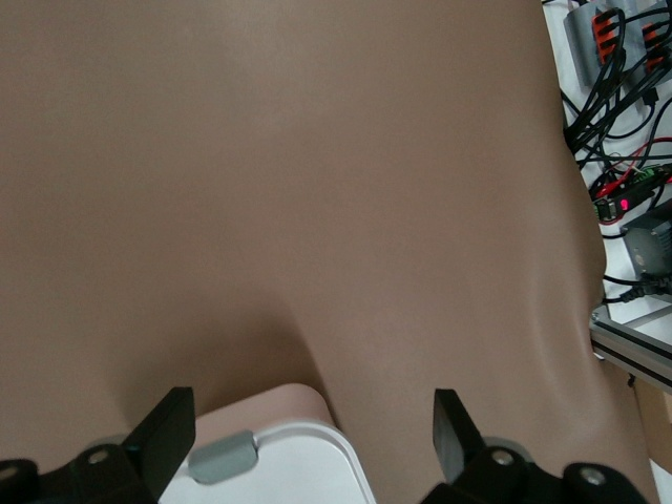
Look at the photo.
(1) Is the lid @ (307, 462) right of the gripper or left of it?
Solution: left
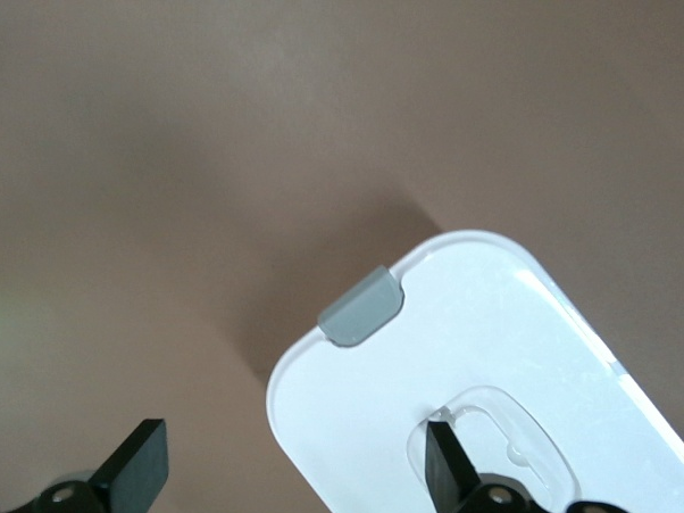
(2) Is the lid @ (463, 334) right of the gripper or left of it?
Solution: right
